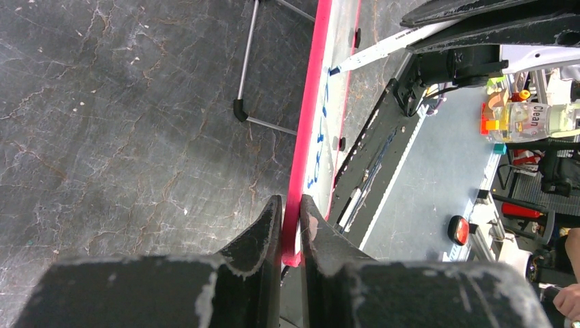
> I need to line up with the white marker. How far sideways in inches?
Probably 2.8 in right.
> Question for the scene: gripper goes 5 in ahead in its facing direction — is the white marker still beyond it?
no
